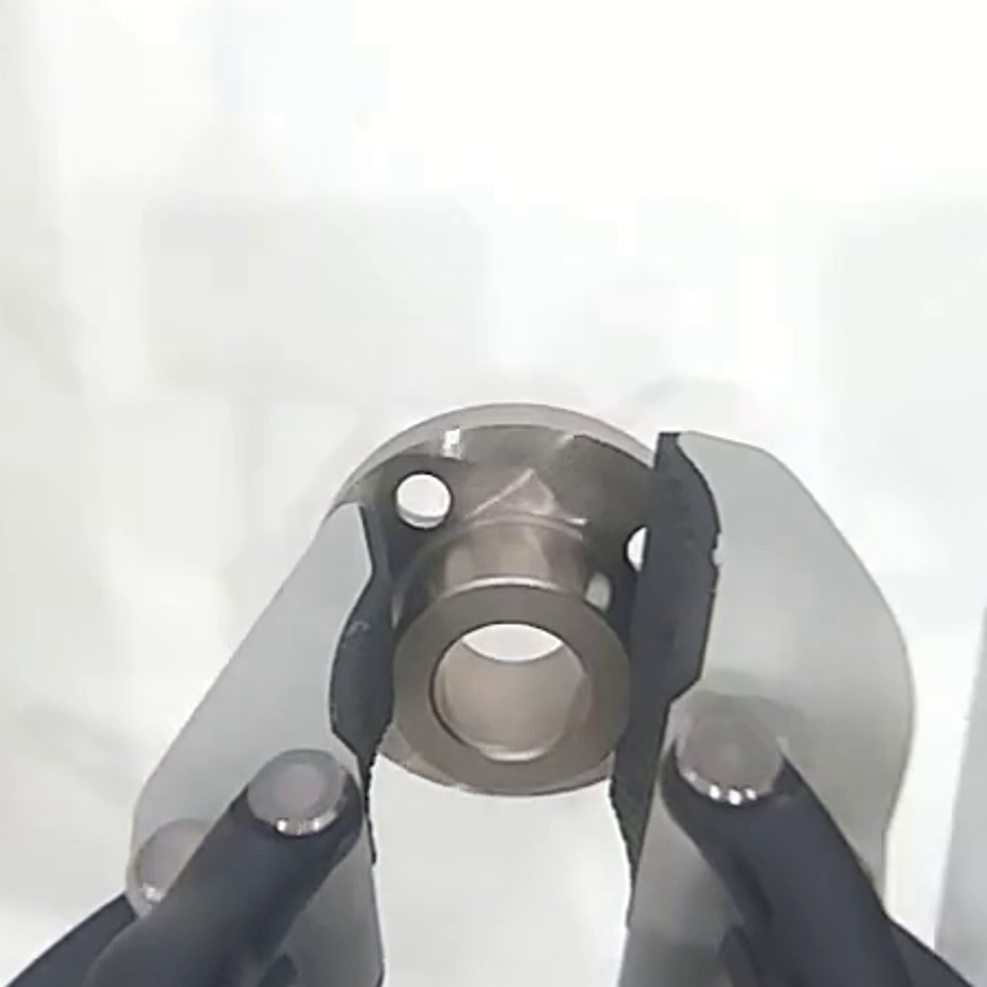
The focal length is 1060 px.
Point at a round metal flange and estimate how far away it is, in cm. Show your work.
Location: (511, 511)
Edges: (465, 789), (504, 408)
Size in the image = sqrt((504 - 465)^2 + (789 - 408)^2) = 383 px
Physical size: about 4.8 cm
Depth = focal length * physical size / size in the image = 1060 * 4.8 / 383 = 13.3 cm
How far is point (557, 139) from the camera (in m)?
0.195
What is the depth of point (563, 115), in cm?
19.3
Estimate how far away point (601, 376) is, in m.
0.204
